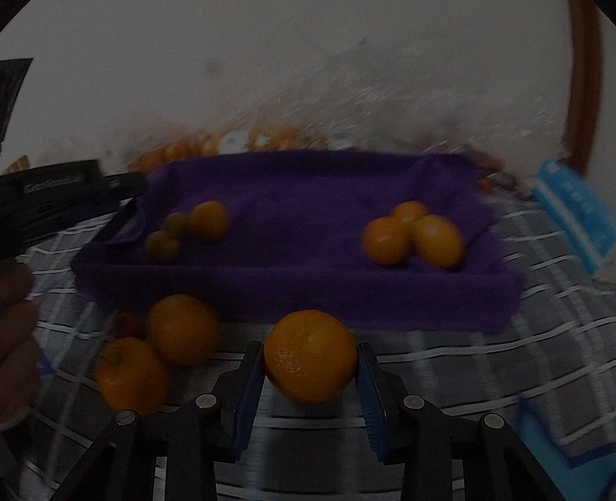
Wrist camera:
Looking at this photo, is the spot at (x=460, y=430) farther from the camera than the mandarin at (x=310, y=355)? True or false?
false
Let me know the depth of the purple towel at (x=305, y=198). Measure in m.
approximately 0.277 meters
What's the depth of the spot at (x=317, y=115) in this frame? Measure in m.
approximately 0.367 meters
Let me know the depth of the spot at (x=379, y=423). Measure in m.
approximately 0.069 meters
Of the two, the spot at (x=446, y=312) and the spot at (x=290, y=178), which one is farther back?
the spot at (x=290, y=178)
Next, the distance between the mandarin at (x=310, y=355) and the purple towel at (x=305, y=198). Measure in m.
approximately 0.202 meters
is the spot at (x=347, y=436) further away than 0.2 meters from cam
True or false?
false
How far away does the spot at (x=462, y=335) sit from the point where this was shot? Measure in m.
approximately 0.147 meters
